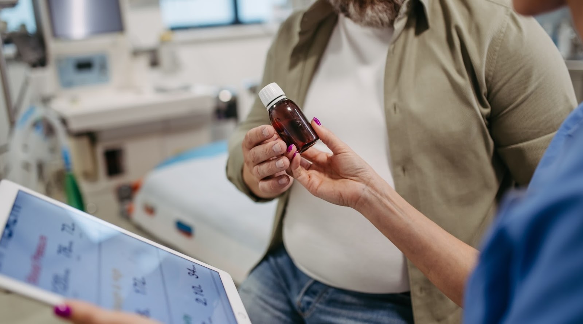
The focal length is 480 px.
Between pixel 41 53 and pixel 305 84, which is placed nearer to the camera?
pixel 305 84

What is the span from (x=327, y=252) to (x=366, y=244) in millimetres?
85

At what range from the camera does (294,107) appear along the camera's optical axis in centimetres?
83

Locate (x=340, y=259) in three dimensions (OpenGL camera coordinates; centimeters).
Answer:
(10, -20, -97)

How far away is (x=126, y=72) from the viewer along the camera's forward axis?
278 centimetres

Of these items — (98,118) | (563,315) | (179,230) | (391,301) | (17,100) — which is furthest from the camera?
(17,100)

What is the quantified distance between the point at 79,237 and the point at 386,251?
0.57 metres

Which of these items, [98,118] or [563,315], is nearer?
[563,315]

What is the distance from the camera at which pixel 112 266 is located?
60cm

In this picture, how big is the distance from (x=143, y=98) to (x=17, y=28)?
72 centimetres

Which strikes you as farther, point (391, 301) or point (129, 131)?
point (129, 131)

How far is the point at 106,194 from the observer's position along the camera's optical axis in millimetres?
2713

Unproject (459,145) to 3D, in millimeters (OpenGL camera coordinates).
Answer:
(315, 31, -907)

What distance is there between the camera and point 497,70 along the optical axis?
876mm

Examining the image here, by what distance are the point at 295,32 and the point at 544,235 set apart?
0.86 metres

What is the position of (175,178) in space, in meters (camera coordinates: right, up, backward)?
(-0.53, -0.07, -2.21)

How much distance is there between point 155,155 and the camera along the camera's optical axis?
2838 millimetres

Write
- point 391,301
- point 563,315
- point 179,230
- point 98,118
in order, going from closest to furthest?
1. point 563,315
2. point 391,301
3. point 179,230
4. point 98,118

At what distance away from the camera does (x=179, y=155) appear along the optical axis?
259 centimetres

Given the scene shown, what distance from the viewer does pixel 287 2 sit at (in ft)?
13.6

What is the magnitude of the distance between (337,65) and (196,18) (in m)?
3.10

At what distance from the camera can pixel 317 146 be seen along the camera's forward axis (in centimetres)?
108

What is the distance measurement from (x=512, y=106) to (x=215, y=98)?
7.12ft
